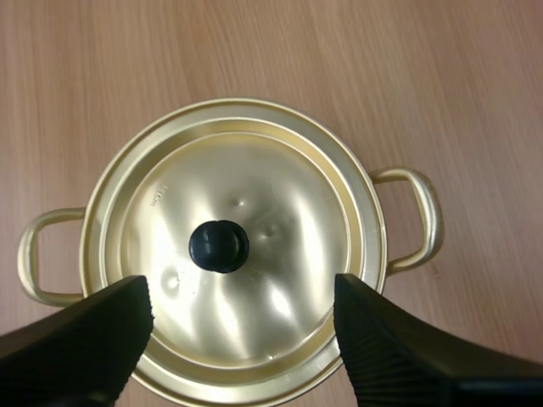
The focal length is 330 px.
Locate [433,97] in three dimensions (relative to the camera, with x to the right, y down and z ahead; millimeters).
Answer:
(124, -84, 261)

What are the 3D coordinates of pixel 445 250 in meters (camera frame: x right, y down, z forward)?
(0.124, 0.035, 0.242)

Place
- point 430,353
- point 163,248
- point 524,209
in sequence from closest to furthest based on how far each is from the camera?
point 430,353 → point 163,248 → point 524,209

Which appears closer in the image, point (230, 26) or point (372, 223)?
point (372, 223)

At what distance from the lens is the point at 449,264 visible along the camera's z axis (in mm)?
240

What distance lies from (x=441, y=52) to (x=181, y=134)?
0.22m

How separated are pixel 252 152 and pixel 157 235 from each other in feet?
0.24

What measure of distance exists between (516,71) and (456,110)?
0.190 feet

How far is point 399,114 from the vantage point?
10.27 inches

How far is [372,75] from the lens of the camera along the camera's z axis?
0.879 ft

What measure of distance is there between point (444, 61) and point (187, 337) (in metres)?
0.28

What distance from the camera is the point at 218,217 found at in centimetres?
19.1

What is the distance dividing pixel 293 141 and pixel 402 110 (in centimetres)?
12.0

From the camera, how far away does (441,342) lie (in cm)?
6.8

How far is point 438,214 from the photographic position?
0.505ft

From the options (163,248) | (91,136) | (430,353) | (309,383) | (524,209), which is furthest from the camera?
(91,136)

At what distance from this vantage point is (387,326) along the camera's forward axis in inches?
2.97

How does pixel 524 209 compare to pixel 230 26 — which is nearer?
pixel 524 209

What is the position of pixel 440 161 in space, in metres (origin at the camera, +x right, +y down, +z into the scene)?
(0.126, -0.032, 0.253)

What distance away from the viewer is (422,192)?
158 mm

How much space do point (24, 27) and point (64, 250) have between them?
0.22 metres

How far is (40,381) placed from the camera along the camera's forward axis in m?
0.07

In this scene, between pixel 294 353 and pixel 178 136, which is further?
pixel 178 136
